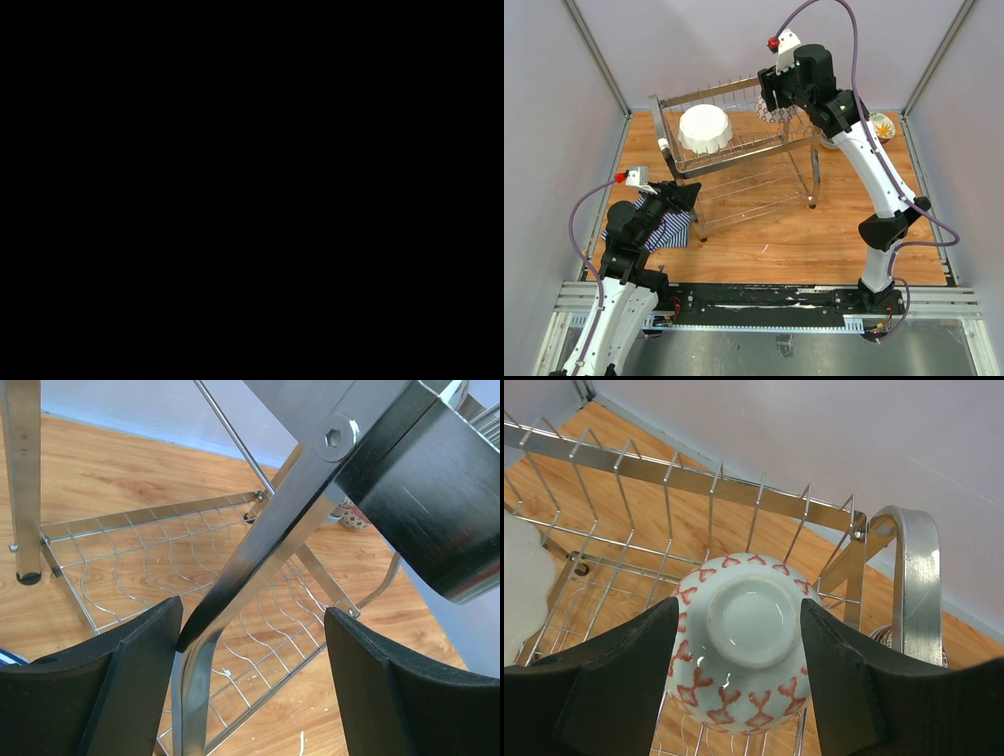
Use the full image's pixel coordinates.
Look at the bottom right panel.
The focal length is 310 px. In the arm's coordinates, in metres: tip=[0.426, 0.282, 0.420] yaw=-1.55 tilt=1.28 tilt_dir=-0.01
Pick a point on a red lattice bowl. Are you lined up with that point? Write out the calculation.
Red lattice bowl: at (746, 631)
Spot straight below the gripper: (737, 610)
Error right in the image ≈ 0.005 m
Error up in the image ≈ -0.010 m
Image right, in the arm's axes = (cos(yaw), sin(yaw)) = (cos(-1.55), sin(-1.55)) = (0.021, -1.000)
Image up, in the arm's axes = (-sin(yaw), cos(yaw)) = (1.000, 0.021)
Move = error right × image right + error up × image up = 0.005 × (0.021, -1.000) + (-0.010) × (1.000, 0.021) = (-0.010, -0.005) m
Goal = tip + move = (0.426, 0.282) + (-0.010, -0.005) = (0.416, 0.277) m
Length of the move = √((-0.010)² + (-0.005)²) = 0.011 m
Lined up (within 0.02 m)? 0.011 < 0.02, so yes
